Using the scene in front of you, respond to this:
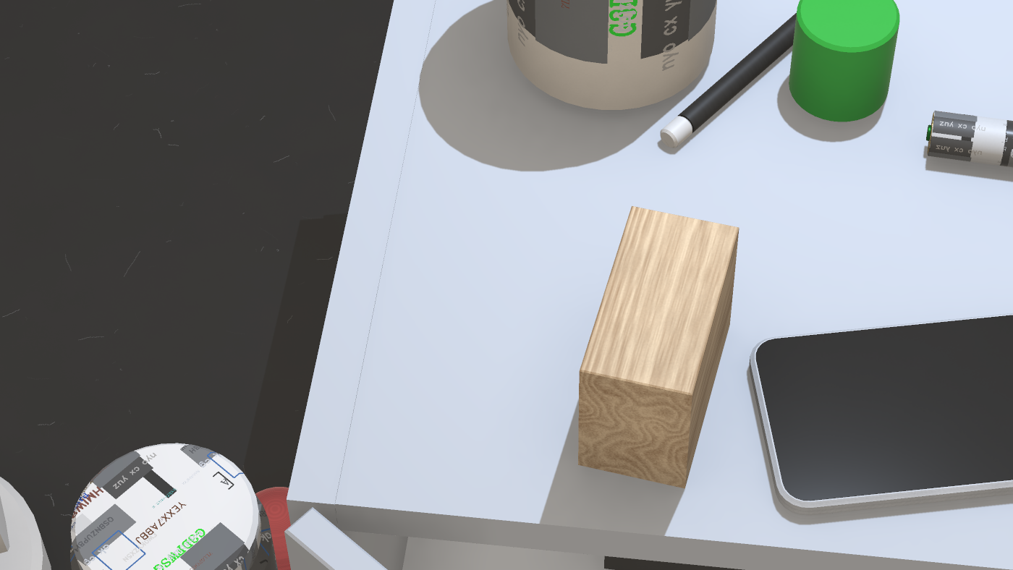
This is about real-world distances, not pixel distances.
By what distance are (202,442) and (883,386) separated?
0.386 m

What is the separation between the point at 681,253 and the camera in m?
0.834

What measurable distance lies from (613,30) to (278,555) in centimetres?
29.3

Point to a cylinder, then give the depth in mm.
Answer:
(843, 56), 918 mm

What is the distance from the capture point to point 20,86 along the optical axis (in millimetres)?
1262

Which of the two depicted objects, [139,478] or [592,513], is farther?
[139,478]

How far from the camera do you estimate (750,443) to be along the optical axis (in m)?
0.855

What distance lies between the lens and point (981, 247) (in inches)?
35.77

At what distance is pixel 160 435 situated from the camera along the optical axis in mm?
1121

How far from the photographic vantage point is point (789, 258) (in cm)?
90.7

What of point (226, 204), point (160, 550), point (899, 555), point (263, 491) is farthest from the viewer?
point (226, 204)

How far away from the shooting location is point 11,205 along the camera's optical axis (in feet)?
3.972

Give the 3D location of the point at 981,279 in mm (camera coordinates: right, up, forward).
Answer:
(182, 2, 899)

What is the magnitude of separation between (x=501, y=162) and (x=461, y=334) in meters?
0.087

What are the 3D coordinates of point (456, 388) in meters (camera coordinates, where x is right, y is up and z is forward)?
(-0.019, -0.038, 0.872)

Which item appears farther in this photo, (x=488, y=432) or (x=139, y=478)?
(x=139, y=478)

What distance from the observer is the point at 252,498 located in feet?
3.029

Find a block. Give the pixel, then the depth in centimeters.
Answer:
[656,346], 80.9 centimeters

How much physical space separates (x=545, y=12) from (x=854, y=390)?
7.61 inches
